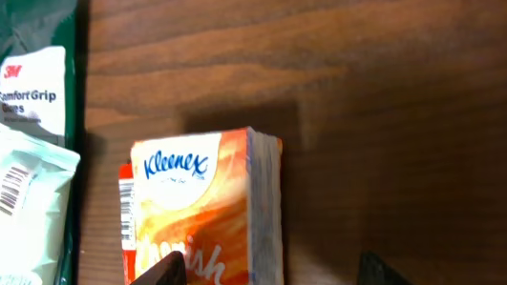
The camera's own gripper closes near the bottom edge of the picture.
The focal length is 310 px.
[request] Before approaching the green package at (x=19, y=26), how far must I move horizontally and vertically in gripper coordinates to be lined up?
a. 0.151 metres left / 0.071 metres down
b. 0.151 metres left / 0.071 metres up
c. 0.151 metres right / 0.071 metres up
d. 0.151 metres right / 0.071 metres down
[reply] b. 0.151 metres left / 0.071 metres up
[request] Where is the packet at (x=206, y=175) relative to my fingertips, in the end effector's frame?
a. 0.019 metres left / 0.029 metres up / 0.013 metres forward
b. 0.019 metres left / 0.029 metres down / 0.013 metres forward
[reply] a. 0.019 metres left / 0.029 metres up / 0.013 metres forward
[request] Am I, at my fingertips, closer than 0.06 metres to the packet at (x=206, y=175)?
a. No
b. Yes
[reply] b. Yes
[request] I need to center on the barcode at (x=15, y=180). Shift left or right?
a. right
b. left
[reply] b. left
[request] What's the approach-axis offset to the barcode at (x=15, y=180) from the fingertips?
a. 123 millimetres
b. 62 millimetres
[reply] b. 62 millimetres
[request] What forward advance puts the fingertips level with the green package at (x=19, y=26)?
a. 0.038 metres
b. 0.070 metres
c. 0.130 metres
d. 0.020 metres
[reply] c. 0.130 metres
